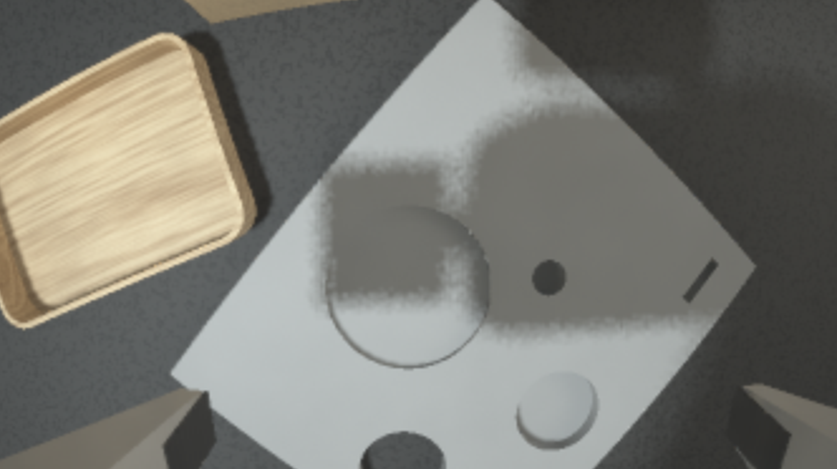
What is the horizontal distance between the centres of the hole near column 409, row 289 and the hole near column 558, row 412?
about 6.8 cm
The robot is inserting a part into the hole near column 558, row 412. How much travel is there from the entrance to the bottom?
about 0.6 cm
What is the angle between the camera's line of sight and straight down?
about 8°
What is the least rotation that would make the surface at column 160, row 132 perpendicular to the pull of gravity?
about 0°
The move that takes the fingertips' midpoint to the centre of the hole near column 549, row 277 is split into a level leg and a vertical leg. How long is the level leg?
about 4.0 cm
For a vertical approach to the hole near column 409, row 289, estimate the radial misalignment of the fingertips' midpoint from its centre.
about 1.1 cm
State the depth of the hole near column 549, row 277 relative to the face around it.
about 0.8 cm
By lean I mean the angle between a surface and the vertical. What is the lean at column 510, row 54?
about 90°
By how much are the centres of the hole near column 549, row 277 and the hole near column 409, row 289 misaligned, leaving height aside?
about 4.6 cm
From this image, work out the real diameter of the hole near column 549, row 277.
about 1.2 cm
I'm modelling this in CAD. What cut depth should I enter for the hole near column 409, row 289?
about 0.3 cm
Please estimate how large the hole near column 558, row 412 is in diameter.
about 3.1 cm
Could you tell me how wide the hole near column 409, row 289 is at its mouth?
about 5.3 cm
